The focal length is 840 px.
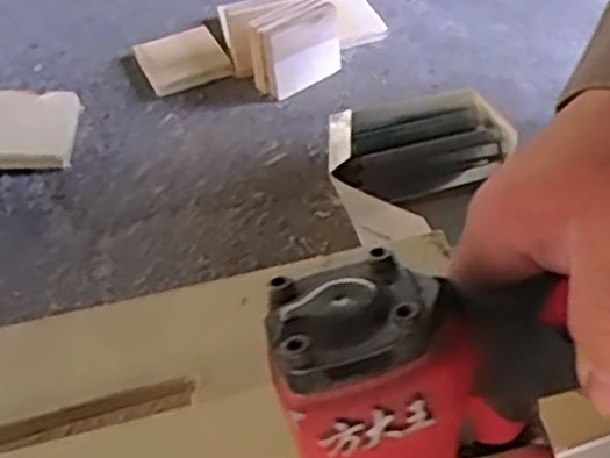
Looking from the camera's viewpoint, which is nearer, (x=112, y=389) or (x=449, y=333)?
(x=449, y=333)

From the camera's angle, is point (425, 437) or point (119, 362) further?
point (119, 362)

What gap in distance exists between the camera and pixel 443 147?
2.154ft

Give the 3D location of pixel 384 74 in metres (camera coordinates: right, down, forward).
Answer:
(0.077, -0.148, 0.799)

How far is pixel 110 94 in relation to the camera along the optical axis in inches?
32.02

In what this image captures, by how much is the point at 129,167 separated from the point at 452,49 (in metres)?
0.329

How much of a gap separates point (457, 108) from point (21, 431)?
1.302 feet

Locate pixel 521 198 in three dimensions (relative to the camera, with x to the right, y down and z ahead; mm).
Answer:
(71, -10, 268)

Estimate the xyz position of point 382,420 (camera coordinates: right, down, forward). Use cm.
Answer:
(2.3, 5.4, 24.2)

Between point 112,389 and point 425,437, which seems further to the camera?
point 112,389

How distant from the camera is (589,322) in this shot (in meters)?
0.241

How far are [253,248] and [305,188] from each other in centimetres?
7.3

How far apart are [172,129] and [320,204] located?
0.537 ft

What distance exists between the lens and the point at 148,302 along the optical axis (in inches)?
19.69

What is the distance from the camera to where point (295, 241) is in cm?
66.6

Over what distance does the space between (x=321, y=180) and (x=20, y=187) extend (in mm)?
248

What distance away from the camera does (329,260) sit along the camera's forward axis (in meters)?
0.509

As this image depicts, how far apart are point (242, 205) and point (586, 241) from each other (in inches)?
18.48

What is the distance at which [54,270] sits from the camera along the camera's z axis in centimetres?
66.2

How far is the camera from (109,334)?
1.601 ft

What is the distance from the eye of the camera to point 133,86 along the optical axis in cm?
81.4
